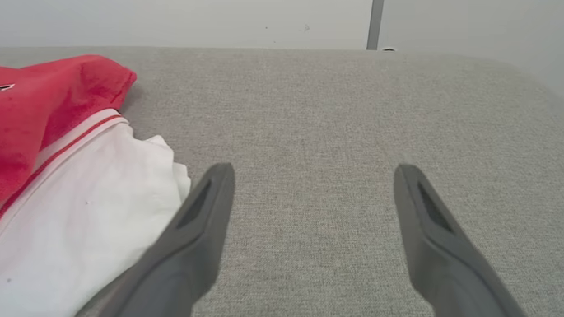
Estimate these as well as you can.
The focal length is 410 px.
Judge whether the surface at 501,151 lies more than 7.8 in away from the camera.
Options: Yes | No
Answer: Yes
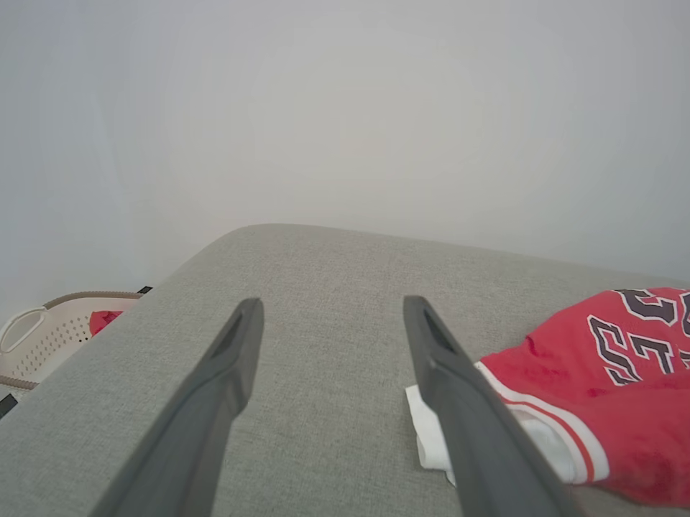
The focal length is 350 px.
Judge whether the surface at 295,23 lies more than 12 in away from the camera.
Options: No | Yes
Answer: Yes
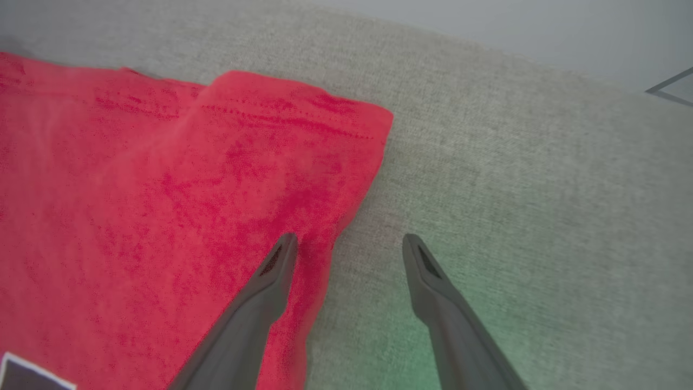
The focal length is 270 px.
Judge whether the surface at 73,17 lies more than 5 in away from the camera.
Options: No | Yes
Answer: Yes
